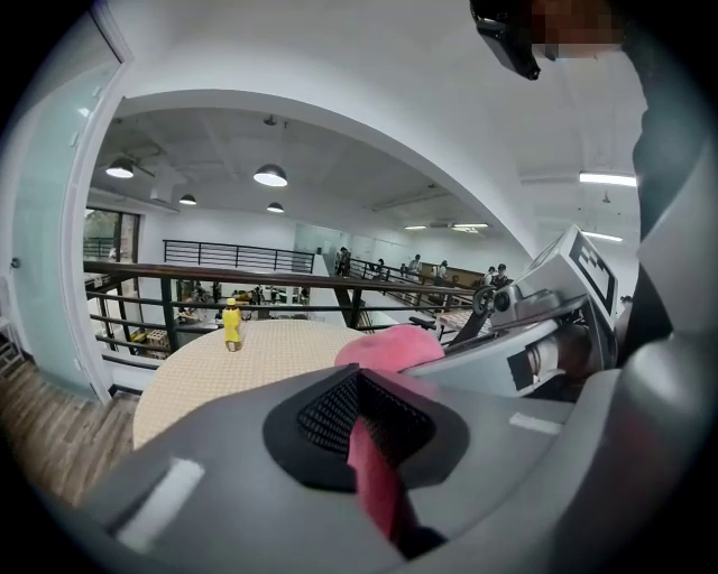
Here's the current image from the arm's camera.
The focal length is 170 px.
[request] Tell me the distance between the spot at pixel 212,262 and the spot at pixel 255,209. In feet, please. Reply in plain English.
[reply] About 9 feet apart.
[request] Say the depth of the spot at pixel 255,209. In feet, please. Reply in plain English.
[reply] I'd estimate 18 feet.
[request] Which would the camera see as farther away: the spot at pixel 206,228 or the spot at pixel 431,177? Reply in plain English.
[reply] The spot at pixel 206,228, by depth.
